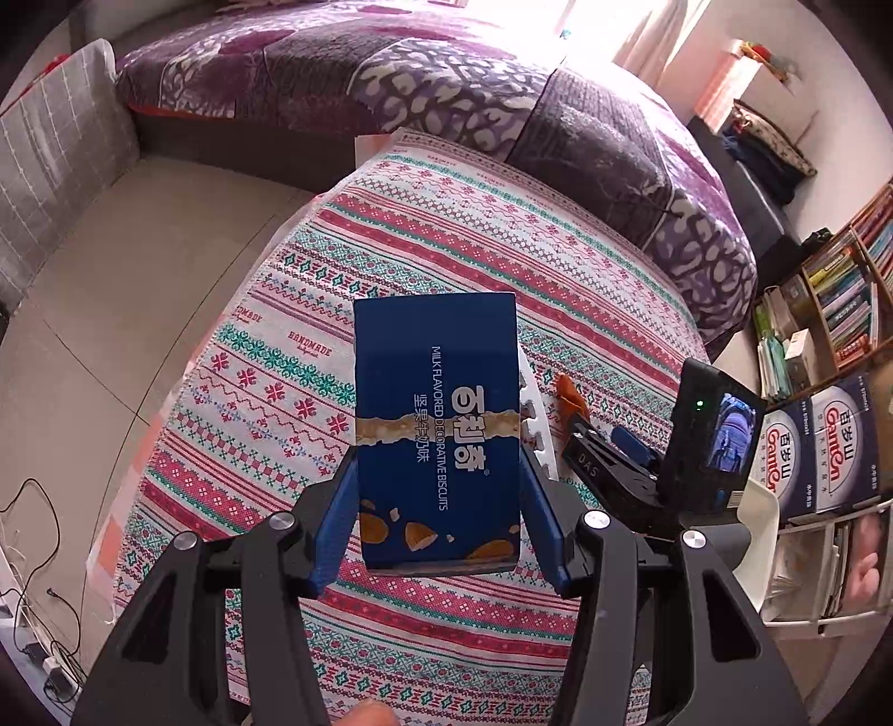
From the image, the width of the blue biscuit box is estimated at 5.1 centimeters.
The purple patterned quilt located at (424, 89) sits 39.1 centimeters from the camera.
